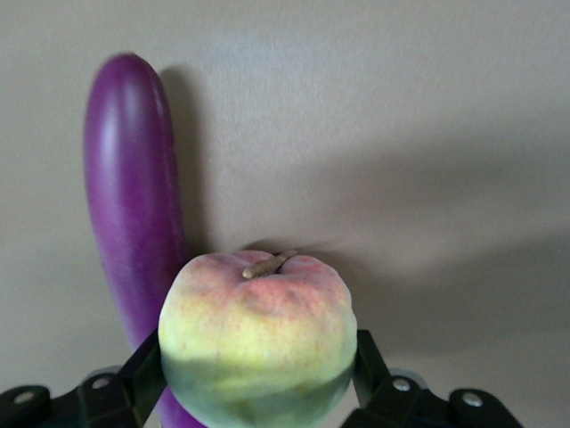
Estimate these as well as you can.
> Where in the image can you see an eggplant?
(134, 215)
